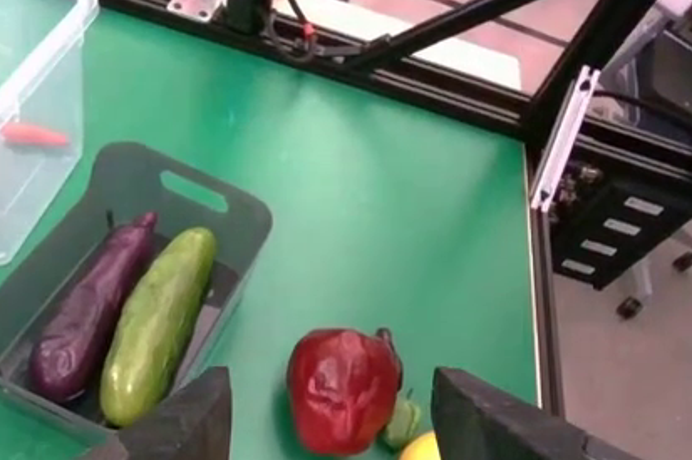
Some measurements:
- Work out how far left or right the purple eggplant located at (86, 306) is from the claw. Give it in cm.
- 14.5 cm to the left
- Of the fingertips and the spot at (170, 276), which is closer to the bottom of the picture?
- The fingertips
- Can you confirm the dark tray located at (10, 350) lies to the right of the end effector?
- Nope
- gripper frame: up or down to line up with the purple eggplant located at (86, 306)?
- Down
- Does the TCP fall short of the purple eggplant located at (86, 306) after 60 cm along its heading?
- Nope
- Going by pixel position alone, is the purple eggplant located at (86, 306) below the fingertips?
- Nope
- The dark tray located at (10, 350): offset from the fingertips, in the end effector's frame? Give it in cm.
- 20.1 cm to the left, then 10.9 cm down, then 24.3 cm forward
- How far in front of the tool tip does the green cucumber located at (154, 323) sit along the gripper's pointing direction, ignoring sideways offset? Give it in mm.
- 237 mm
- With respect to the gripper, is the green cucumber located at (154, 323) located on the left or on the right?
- Left
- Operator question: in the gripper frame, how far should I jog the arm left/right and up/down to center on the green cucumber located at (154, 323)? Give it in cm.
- 9.7 cm to the left, then 8.6 cm down
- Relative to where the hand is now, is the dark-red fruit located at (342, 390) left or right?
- Right
